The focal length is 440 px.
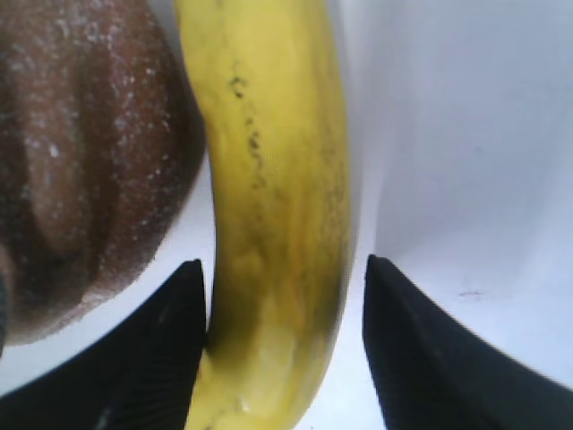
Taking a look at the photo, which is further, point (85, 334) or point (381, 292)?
point (85, 334)

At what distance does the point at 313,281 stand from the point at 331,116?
0.128 ft

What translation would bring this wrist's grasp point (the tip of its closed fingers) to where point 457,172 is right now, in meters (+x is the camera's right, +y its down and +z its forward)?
(0.052, -0.033, 0.011)

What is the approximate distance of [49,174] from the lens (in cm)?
9.0

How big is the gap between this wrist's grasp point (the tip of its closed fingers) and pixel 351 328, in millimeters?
42

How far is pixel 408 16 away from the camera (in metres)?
0.125

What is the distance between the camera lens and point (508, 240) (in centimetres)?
13.4

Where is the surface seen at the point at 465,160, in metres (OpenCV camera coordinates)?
(0.052, -0.011, 0.131)

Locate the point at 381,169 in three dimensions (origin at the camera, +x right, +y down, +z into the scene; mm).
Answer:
(29, -9, 137)

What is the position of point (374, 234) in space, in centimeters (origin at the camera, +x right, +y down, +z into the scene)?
(2.8, 1.1, 14.2)

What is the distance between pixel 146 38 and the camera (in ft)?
0.337

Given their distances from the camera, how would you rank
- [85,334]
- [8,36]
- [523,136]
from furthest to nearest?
[85,334], [523,136], [8,36]

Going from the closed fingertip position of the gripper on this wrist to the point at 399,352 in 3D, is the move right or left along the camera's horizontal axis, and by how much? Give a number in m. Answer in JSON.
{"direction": "right", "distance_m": 0.024}

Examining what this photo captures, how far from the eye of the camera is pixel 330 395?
0.519 feet

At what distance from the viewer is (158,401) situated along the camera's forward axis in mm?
79

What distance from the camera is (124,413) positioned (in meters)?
0.063

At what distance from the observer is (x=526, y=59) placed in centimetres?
12.2

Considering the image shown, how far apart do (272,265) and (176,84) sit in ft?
0.164

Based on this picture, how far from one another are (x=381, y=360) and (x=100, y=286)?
69mm

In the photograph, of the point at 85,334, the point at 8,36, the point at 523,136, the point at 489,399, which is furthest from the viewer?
the point at 85,334

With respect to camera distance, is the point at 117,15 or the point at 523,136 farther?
the point at 523,136

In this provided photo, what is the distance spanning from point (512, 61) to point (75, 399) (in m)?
0.129

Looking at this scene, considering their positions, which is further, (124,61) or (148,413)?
(124,61)

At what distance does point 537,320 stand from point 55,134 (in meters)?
0.142

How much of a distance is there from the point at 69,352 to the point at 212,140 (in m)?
0.133

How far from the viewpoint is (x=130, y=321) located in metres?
0.087

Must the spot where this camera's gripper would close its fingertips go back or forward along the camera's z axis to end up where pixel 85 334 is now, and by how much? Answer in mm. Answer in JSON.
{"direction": "forward", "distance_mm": 56}
